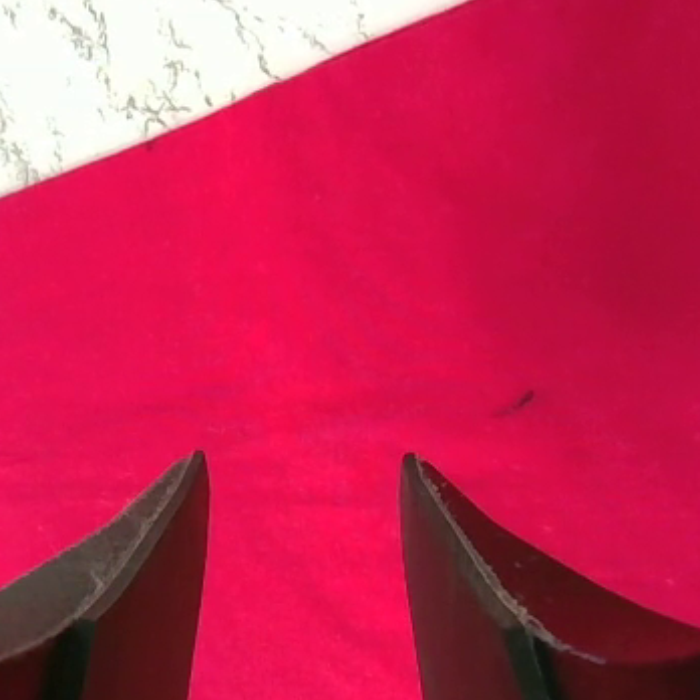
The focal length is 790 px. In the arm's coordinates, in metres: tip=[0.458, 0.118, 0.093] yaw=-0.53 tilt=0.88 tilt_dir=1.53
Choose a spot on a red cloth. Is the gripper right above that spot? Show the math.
Red cloth: pixel (644, 190)
Where the gripper would land: (442, 414)
Offset right in the image ≈ 0.049 m
Offset up in the image ≈ 0.058 m
Image right, in the arm's axes = (cos(yaw), sin(yaw)) = (cos(-0.53), sin(-0.53)) = (0.863, -0.506)
Image up, in the arm's axes = (-sin(yaw), cos(yaw)) = (0.506, 0.863)
Move = offset right × image right + offset up × image up = 0.049 × (0.863, -0.506) + 0.058 × (0.506, 0.863) = (0.072, 0.025) m
Goal = tip + move = (0.458, 0.118) + (0.072, 0.025) = (0.530, 0.143) m
Distance to move = √(0.072² + 0.025²) = 0.076 m
Lined up (within 0.02 m)? 0.076 ≥ 0.02, so no
